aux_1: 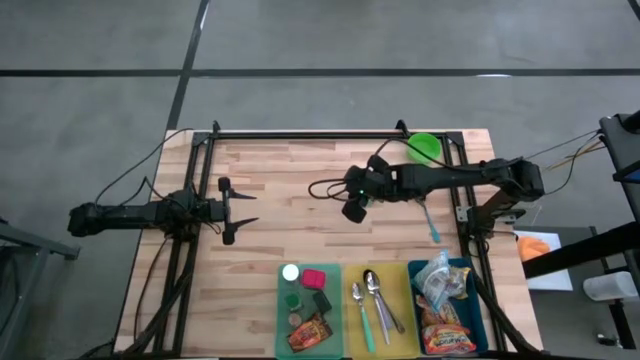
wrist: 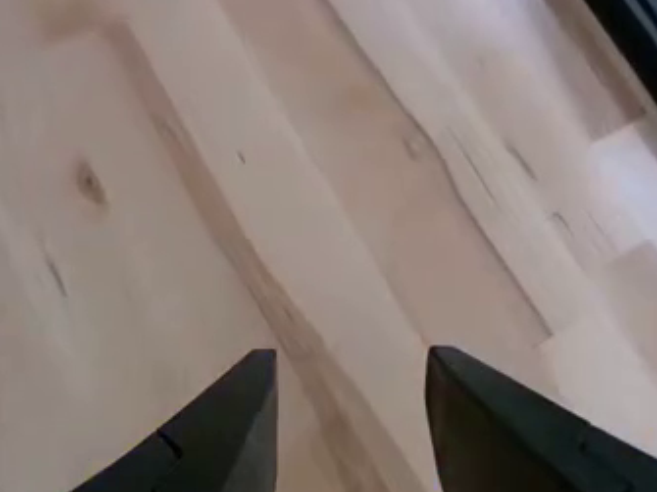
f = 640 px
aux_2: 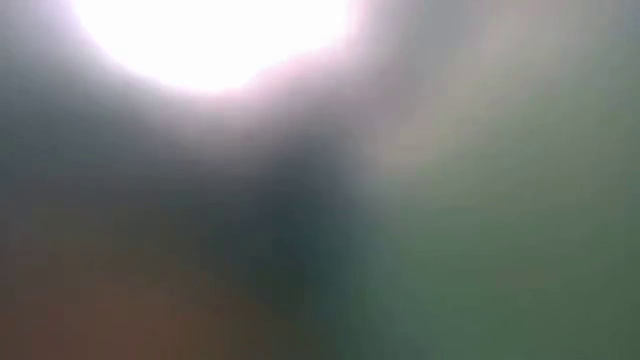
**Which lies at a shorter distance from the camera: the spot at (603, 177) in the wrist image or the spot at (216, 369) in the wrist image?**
The closer one is the spot at (216, 369) in the wrist image.

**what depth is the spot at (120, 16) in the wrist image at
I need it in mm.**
Somewhere near 295 mm.

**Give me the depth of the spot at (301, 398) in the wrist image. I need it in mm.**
It's roughly 267 mm from the lens.

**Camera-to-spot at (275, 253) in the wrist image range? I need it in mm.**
About 282 mm from the camera.

